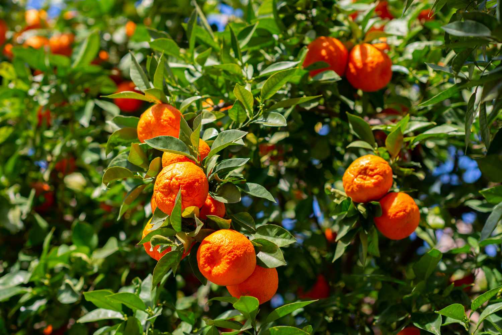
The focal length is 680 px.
How far is the cluster of orange fruit at pixel (352, 63) located from the green leaf at pixel (291, 102) in centimeters? A rough figure will do. Format: JSON
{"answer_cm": 16}

what depth is the green leaf at pixel (291, 102) at
Answer in centimeters. A rough figure will do. Format: JSON
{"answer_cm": 86}

I'm trying to figure out how much farther back the spot at pixel (31, 148) is than the spot at pixel (501, 254). Any idea in centimeters? A rough figure will do. Format: JSON
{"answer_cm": 17}

Find the depth of the cluster of orange fruit at pixel (352, 63). Answer in centimeters. A rough figure will do. Format: JSON
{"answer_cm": 98}

